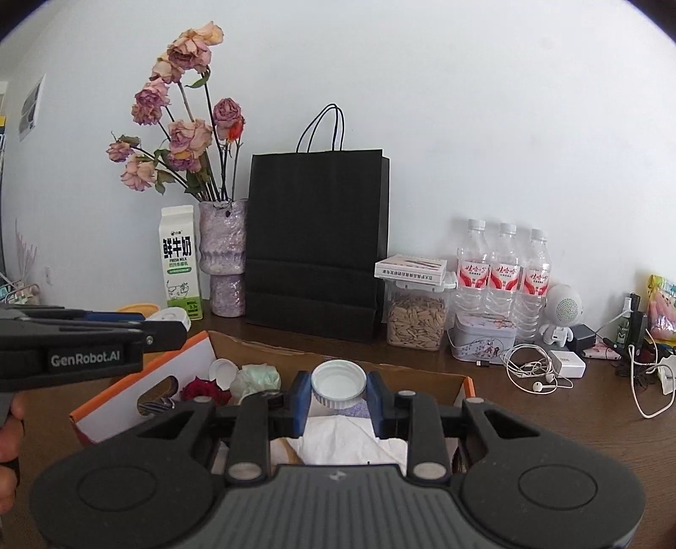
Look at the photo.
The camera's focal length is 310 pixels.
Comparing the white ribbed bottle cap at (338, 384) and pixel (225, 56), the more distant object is pixel (225, 56).
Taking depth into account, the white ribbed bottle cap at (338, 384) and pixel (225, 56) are 82 cm apart.
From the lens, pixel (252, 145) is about 62 cm away.
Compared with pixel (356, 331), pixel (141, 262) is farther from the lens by 27 cm.
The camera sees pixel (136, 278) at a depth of 84 cm.
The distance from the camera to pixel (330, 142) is 56 cm.
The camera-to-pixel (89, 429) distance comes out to 20 cm.
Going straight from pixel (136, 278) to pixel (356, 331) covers 74 cm.
